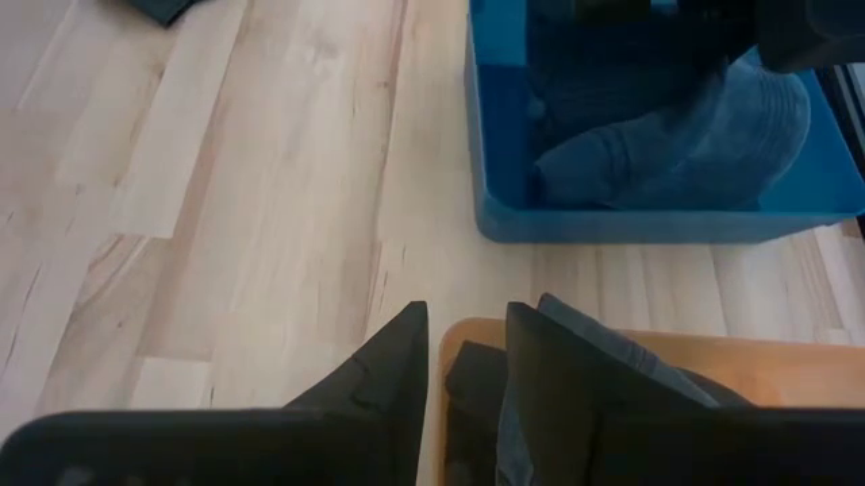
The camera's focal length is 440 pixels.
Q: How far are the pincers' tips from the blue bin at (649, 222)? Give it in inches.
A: 9.0 in, roughly.
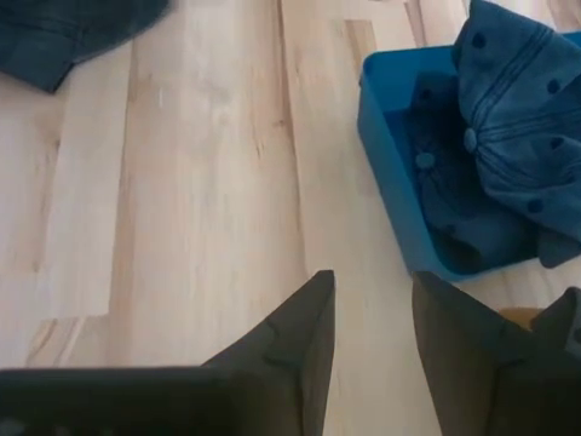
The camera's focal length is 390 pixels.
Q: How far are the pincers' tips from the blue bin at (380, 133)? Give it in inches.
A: 8.1 in, roughly.
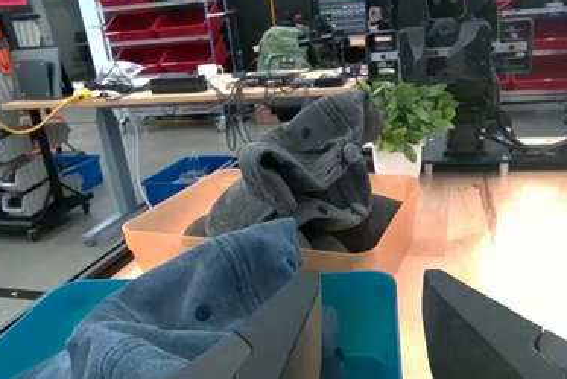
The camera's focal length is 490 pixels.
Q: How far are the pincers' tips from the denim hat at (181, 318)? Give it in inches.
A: 8.1 in, roughly.
